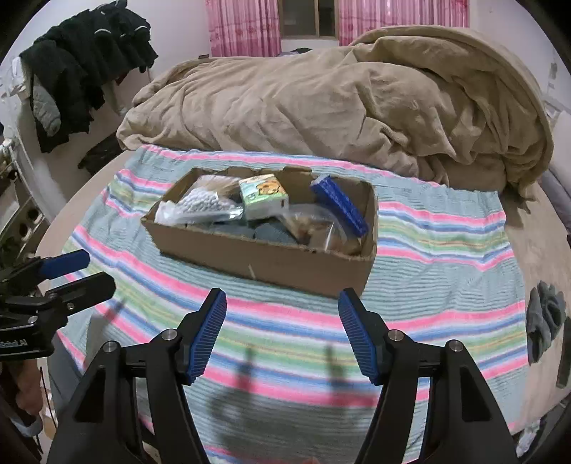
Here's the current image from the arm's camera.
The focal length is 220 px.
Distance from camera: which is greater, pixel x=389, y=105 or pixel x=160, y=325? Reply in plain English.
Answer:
In this photo, of pixel x=389, y=105 and pixel x=160, y=325, the more distant one is pixel x=389, y=105.
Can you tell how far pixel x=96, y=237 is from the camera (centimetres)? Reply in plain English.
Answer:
From where the picture was taken, pixel x=96, y=237 is about 29.1 centimetres away.
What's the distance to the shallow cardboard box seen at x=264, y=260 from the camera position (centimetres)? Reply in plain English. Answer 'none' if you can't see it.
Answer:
The depth of the shallow cardboard box seen at x=264, y=260 is 19.5 centimetres.
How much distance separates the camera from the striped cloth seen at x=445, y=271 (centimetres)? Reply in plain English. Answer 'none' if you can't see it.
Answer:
The striped cloth seen at x=445, y=271 has a depth from the camera of 22.0 centimetres.
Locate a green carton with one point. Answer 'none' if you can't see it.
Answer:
x=262, y=194
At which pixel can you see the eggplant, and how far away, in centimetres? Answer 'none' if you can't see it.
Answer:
none
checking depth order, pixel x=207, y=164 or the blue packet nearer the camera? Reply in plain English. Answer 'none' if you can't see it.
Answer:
Looking at pixel x=207, y=164 and the blue packet, what sits nearer the lens is the blue packet.
